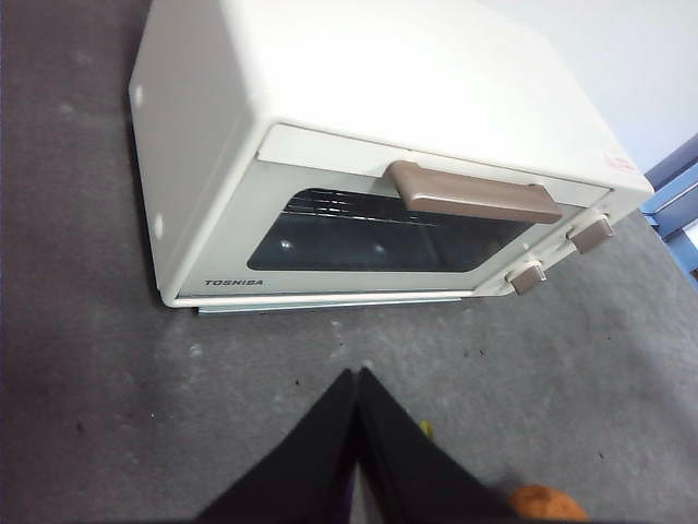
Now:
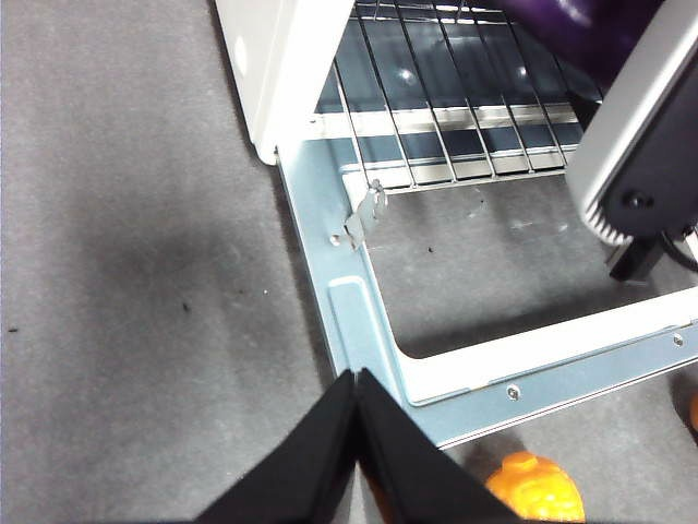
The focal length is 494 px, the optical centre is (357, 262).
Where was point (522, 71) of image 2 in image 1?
[379, 248]
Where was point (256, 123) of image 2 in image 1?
[164, 277]
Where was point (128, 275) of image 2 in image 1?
[31, 397]
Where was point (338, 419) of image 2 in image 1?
on the gripper
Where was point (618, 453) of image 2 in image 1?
out of view
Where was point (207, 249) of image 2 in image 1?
[105, 377]
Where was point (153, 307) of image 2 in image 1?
[50, 426]
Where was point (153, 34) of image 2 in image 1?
[82, 197]
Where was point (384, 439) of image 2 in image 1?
on the gripper
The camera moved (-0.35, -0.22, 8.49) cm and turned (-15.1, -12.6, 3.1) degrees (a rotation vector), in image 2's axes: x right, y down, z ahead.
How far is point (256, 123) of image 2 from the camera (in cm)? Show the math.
Same point in image 1: (164, 277)
Lens distortion: small
Without the rotation = (164, 277) rotated by (15.1, 12.6, -3.1) degrees = (276, 155)
Shift in y = 155 - 123 = 32 px
Pixels from centre = 155 - 262 = -107 px
Depth = (focal length * move down - pixels from centre * move ahead) / shift = (494 * (-0.22) - (-107) * 8.49) / 32 = (-108.68 - (-908.43)) / 32 = 799.75 / 32 = 25.0 cm
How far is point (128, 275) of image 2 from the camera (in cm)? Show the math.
Same point in image 1: (31, 397)
Lens distortion: small
Without the rotation = (31, 397) rotated by (15.1, 12.6, -3.1) degrees = (181, 269)
Shift in x = 181 - 128 = 53 px
Pixels from centre = 181 - 357 = -176 px
Depth = (focal length * move right - pixels from centre * move ahead) / shift = (494 * (-0.35) - (-176) * 8.49) / 53 = (-172.9 - (-1494.24)) / 53 = 1321.34 / 53 = 24.9 cm
